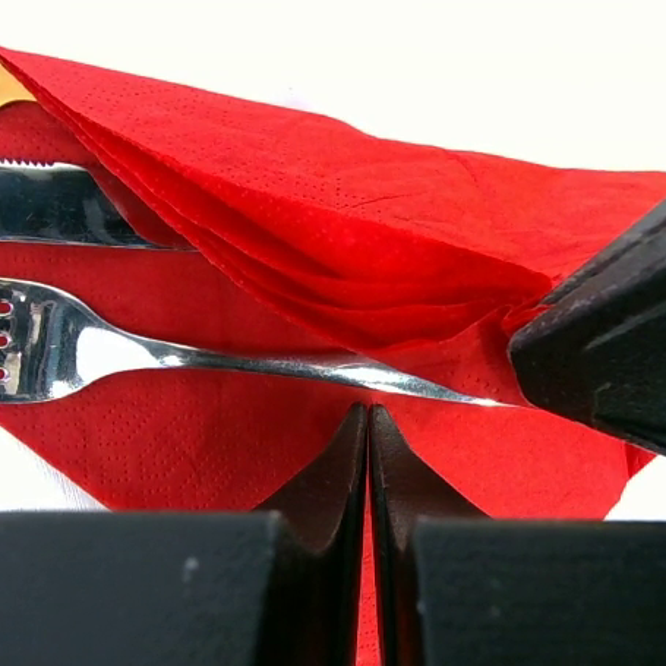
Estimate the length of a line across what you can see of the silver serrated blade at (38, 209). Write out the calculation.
True size ≈ 1.7 cm
Edges: (37, 242), (41, 164)
Apparent size = √((41 - 37)² + (242 - 164)²) = 78 px
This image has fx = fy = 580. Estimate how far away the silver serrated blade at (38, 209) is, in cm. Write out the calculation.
Depth = focal length × true size / apparent size = 580 × 1.7 / 78 = 12.6 cm
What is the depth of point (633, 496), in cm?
19.1
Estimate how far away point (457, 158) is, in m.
0.16
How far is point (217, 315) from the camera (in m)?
0.14
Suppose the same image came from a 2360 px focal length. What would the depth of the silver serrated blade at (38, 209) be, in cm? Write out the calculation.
Depth = focal length × true size / apparent size = 2360 × 1.7 / 78 = 51.4 cm
